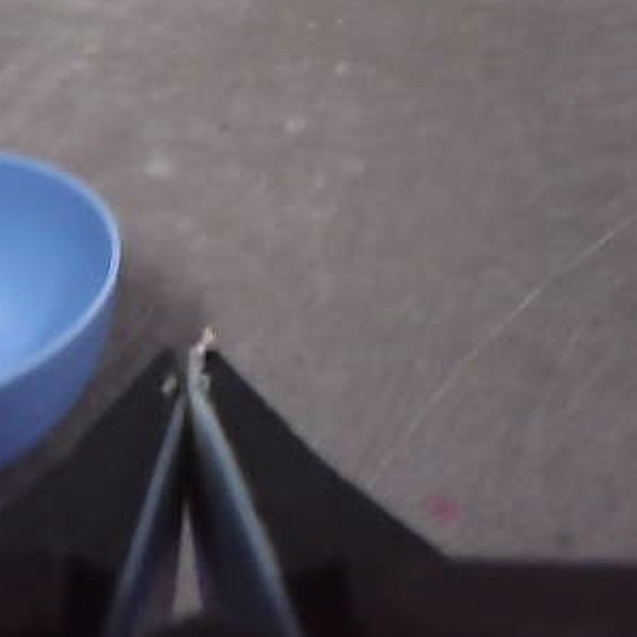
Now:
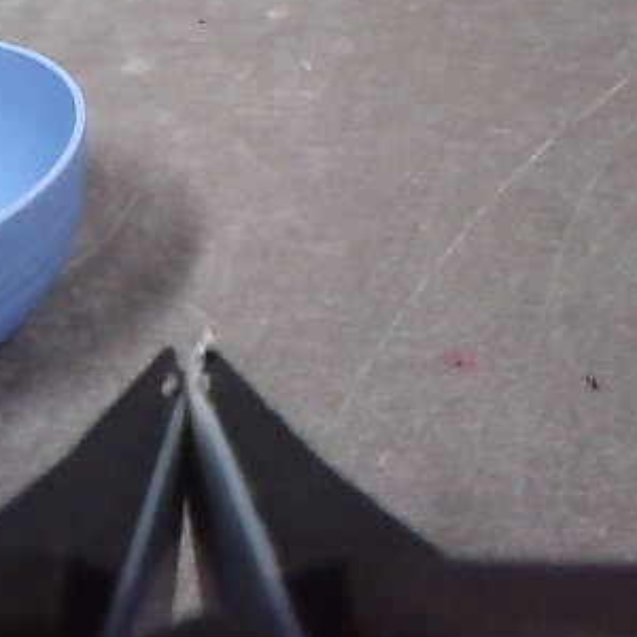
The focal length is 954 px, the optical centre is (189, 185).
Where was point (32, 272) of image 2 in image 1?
[63, 397]
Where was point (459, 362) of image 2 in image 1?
[442, 509]
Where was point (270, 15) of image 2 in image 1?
[288, 127]
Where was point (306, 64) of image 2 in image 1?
[320, 182]
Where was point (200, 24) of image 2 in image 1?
[222, 129]
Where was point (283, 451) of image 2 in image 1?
on the gripper
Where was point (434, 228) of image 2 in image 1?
[428, 368]
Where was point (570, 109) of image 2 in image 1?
[561, 256]
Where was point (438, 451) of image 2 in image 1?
hidden
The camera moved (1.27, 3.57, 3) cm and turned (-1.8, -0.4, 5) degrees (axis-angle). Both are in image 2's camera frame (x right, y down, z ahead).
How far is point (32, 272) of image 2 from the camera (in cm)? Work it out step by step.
Same point in image 1: (63, 397)
Lens distortion: small
Without the rotation = (63, 397) rotated by (1.8, 0.4, -5) degrees = (88, 375)
Shift in y = 375 - 272 = 103 px
Pixels from centre = 375 - 185 = 190 px
Depth = (focal length × move down - pixels from centre × move ahead) / shift = (954 × 3.57 - 190 × 3) / 103 = (3405.78 - 570) / 103 = 2835.78 / 103 = 27.5 cm
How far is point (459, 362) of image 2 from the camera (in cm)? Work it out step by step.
Same point in image 1: (442, 509)
Lens distortion: small
Without the rotation = (442, 509) rotated by (1.8, 0.4, -5) degrees = (472, 453)
Shift in y = 453 - 362 = 91 px
Pixels from centre = 453 - 185 = 268 px
Depth = (focal length × move down - pixels from centre × move ahead) / shift = (954 × 3.57 - 268 × 3) / 91 = (3405.78 - 804) / 91 = 2601.78 / 91 = 28.6 cm
